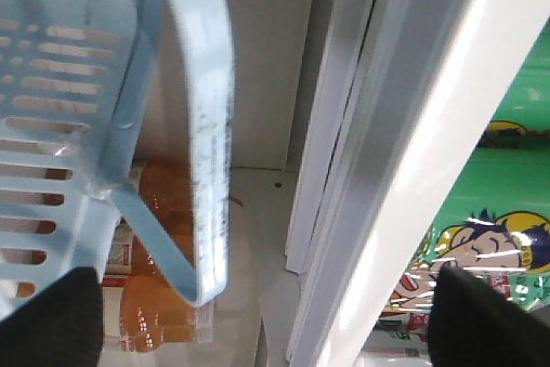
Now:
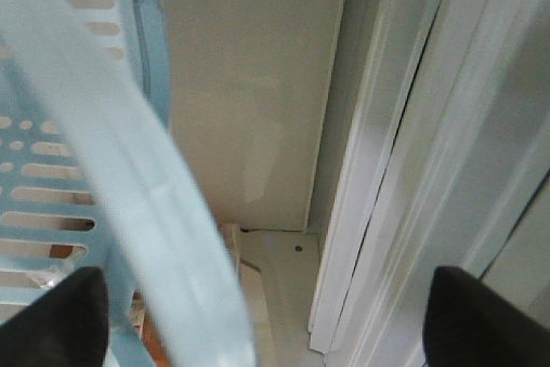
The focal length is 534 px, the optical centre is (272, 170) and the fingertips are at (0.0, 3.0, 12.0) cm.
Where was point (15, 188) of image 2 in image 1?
[25, 78]
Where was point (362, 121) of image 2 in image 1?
[334, 34]
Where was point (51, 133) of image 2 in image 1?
[55, 35]
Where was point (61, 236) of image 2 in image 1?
[66, 117]
